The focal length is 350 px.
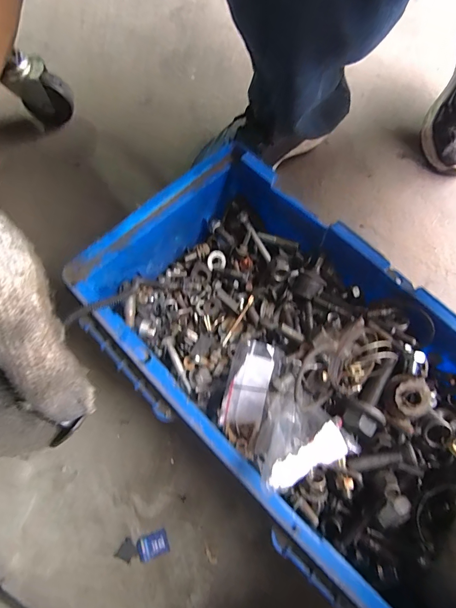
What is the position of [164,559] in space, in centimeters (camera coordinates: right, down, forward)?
(-6.9, 28.0, 36.7)

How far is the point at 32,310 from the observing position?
0.523 ft

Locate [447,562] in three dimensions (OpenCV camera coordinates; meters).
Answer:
(0.161, 0.190, 0.240)

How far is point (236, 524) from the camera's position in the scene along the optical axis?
0.379 metres

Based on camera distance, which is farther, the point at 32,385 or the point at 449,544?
the point at 449,544

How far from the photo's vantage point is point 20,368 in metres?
0.162

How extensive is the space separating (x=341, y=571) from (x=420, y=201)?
0.514 m

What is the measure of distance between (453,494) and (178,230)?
35.5 cm

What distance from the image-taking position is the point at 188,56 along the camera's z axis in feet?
2.086

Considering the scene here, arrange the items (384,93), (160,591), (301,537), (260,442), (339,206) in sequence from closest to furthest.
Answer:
(301,537)
(260,442)
(160,591)
(339,206)
(384,93)

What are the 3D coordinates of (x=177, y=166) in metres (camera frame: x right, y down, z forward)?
(-0.079, -0.214, 0.559)

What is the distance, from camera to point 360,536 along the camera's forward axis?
11.11 inches

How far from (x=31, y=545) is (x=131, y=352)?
274 mm

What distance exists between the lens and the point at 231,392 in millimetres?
310

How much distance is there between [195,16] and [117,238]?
0.590 m

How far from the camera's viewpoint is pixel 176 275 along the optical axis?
0.418 meters

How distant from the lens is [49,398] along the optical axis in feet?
0.567

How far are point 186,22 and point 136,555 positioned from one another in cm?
85.8

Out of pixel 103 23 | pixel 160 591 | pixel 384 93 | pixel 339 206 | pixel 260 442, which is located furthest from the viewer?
pixel 103 23

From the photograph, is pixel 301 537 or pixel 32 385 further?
pixel 301 537

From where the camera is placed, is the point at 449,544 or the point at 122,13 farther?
the point at 122,13

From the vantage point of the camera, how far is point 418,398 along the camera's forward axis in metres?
0.291
